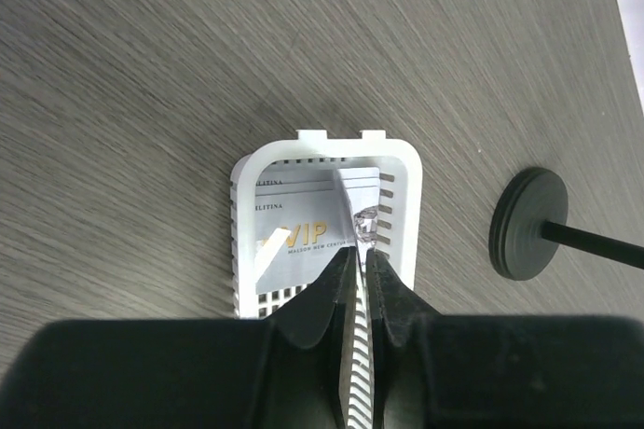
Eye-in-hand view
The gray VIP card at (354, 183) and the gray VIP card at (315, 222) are 0.032 m apart.
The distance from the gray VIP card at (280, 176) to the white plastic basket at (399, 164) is 0.066 m.
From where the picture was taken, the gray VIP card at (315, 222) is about 0.223 m away.
